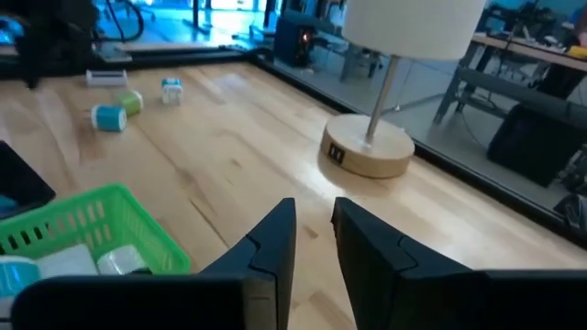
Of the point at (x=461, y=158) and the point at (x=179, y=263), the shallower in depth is the point at (x=179, y=263).
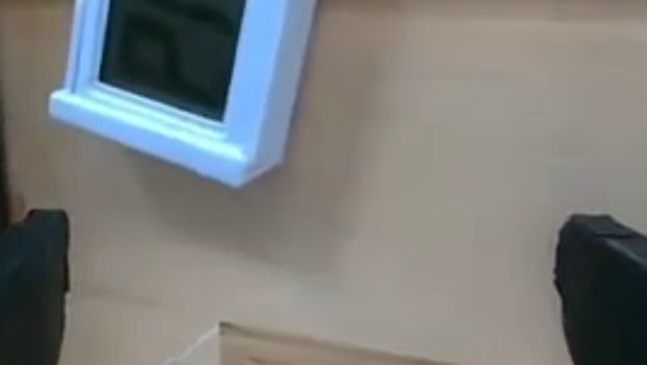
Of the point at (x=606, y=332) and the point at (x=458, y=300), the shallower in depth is the point at (x=606, y=332).
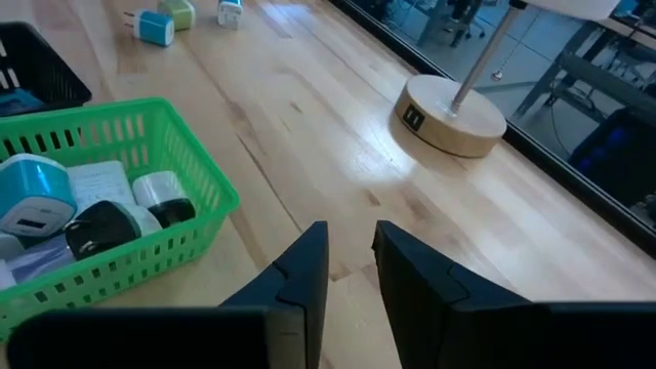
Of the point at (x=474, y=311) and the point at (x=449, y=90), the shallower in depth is the point at (x=474, y=311).
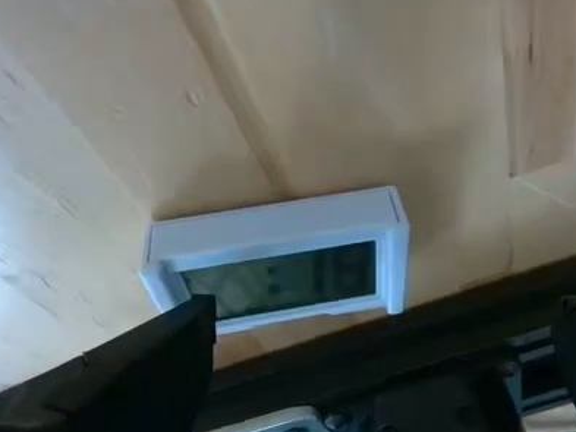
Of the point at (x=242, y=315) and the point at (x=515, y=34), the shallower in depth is the point at (x=515, y=34).
